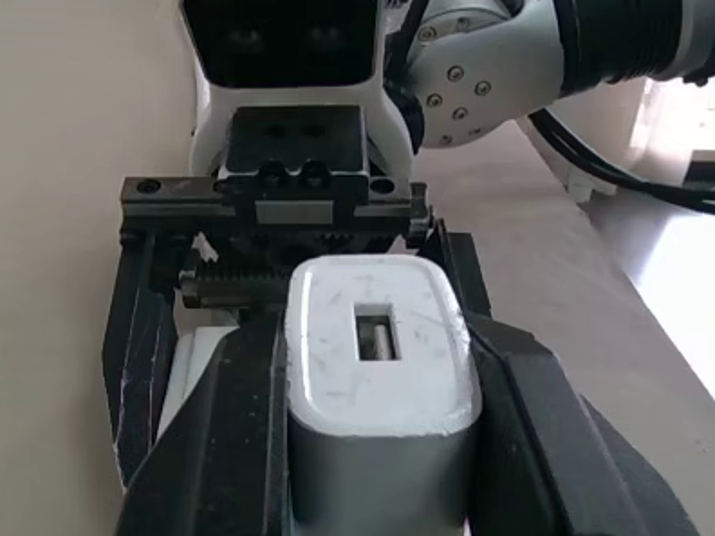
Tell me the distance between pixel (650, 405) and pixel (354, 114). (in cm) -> That's roughly 12.0 centimetres.
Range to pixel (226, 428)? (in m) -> About 0.071 metres.
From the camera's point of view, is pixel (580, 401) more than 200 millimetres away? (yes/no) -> no
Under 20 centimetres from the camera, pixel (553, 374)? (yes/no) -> yes
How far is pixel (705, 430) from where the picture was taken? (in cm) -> Around 20.5 centimetres.
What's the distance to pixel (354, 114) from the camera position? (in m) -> The depth is 0.181 metres.
